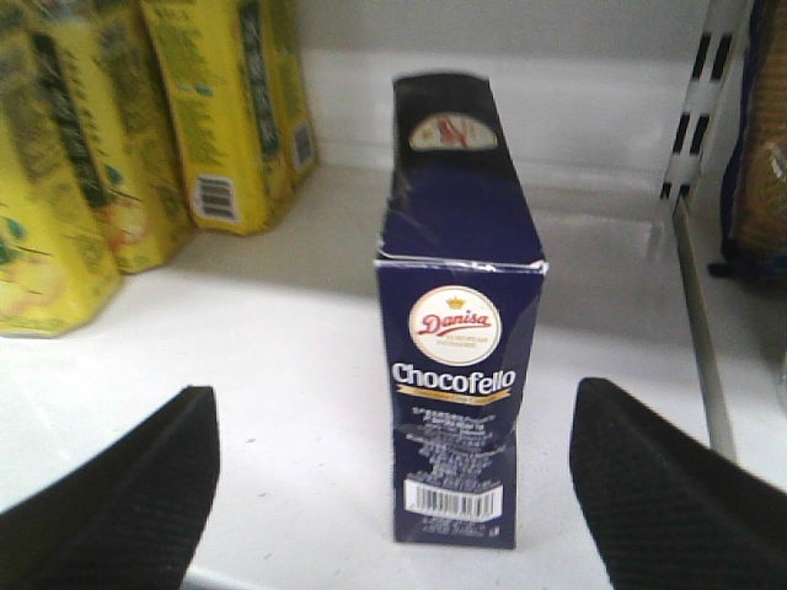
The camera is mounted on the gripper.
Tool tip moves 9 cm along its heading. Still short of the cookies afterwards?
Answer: no
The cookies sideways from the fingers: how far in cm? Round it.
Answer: 2 cm to the right
